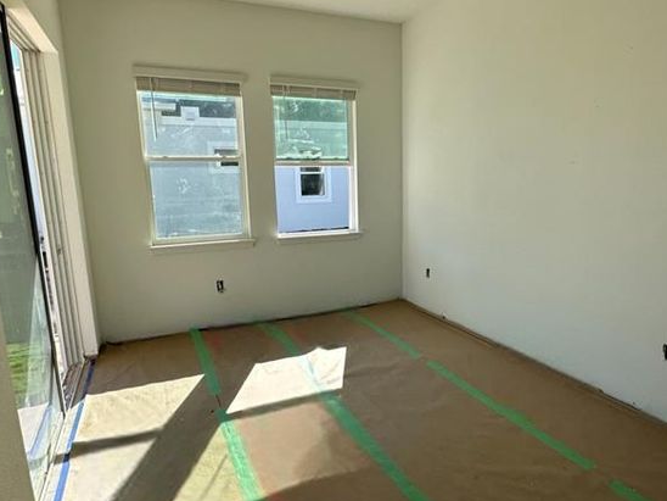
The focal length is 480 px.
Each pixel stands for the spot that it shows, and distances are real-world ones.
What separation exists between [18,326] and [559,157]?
314 centimetres

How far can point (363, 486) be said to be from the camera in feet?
7.11

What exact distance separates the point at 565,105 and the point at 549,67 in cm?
29

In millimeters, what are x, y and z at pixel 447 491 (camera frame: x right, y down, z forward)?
(529, 1103, 2103)

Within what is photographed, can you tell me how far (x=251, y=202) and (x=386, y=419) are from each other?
7.99 feet

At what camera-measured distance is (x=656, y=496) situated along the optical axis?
1.96 metres

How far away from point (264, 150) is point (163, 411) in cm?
240

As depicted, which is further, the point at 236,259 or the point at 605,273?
the point at 236,259

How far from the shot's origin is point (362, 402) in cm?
296

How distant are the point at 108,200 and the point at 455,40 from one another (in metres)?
3.15

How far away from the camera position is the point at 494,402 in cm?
288

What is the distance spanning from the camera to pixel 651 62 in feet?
8.01

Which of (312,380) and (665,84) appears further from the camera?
(312,380)

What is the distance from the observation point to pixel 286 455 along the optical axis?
2.45m

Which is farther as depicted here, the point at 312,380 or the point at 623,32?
the point at 312,380

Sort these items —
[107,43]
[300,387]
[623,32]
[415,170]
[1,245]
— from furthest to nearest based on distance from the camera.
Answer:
[415,170]
[107,43]
[300,387]
[623,32]
[1,245]

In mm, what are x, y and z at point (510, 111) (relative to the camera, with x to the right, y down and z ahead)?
(1320, -1015, 3432)

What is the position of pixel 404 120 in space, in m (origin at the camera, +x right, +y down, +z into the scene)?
(0.75, -1.31, 4.82)

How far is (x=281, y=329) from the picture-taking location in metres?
4.38

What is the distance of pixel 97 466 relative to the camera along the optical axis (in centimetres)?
245

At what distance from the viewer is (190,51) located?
4.06 metres

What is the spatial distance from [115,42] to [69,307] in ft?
6.75

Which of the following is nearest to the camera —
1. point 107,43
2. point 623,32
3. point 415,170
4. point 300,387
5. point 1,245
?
point 1,245
